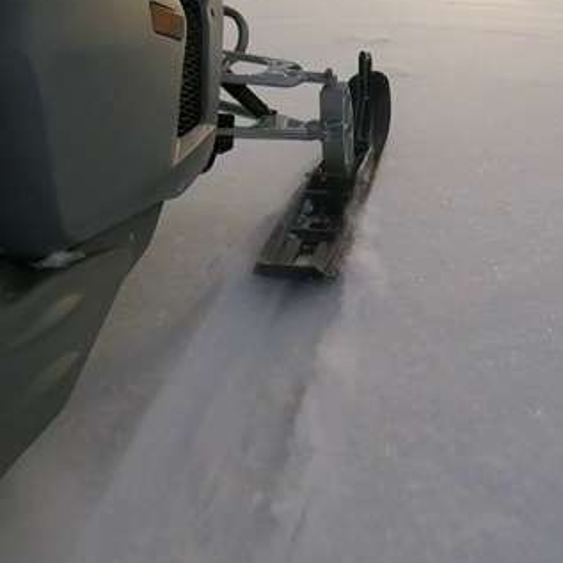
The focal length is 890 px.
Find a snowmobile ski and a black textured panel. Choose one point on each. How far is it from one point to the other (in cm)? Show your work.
Snowmobile ski: at (333, 189), depth ≈ 210.2 cm
Black textured panel: at (192, 68), depth ≈ 157.7 cm
Offset across the image ≈ 26.6 cm
Depth offset = 210.2 - 157.7 = 52.5 cm
Total distance = sqrt(offset across the image^2 + depth offset^2) = sqrt(26.6^2 + 52.5^2) = 58.9 cm
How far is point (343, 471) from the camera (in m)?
1.384
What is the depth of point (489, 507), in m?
1.339
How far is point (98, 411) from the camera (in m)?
1.485
